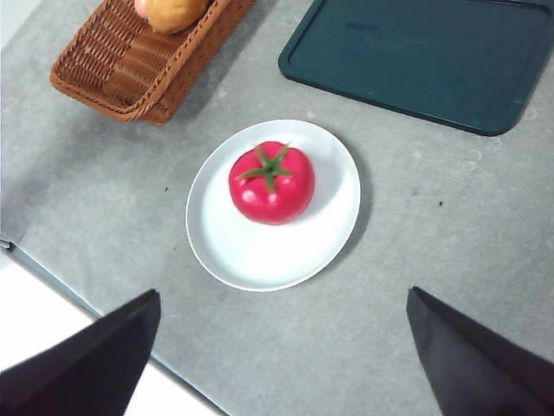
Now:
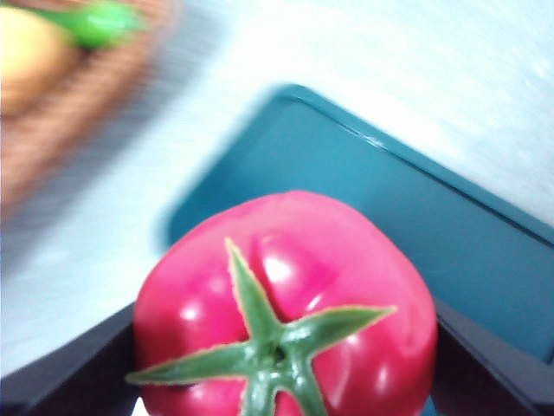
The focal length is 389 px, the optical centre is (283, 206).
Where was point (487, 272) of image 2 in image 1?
[484, 31]
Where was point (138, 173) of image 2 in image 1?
[261, 44]
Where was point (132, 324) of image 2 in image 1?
on the gripper
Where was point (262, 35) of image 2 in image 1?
out of view
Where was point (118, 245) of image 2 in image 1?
[256, 80]
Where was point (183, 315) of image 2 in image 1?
moved
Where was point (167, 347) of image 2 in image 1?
on the gripper
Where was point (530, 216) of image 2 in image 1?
out of view
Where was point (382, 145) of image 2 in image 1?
out of view
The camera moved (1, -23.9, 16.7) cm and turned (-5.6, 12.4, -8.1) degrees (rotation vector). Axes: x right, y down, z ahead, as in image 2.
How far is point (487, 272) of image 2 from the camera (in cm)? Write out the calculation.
Match in image 1: (484, 31)
Lens distortion: small
With the camera's turn undone = (484, 31) rotated by (5.6, -12.4, 8.1) degrees = (417, 25)
Shift in y = 25 - 272 = -247 px
Pixels from centre = 25 - 206 = -181 px
Depth = (focal length * move down - pixels from centre * move ahead) / shift = (389 * (-23.9) - (-181) * 16.7) / (-247) = (-9297.1 - (-3022.7)) / (-247) = -6274.4 / (-247) = 25.4 cm
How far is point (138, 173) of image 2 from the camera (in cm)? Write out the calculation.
Match in image 1: (261, 44)
Lens distortion: small
With the camera's turn undone = (261, 44) rotated by (5.6, -12.4, 8.1) degrees = (199, -16)
Shift in y = -16 - 173 = -189 px
Pixels from centre = -16 - 206 = -222 px
Depth = (focal length * move down - pixels from centre * move ahead) / shift = (389 * (-23.9) - (-222) * 16.7) / (-189) = (-9297.1 - (-3707.4)) / (-189) = -5589.7 / (-189) = 29.6 cm
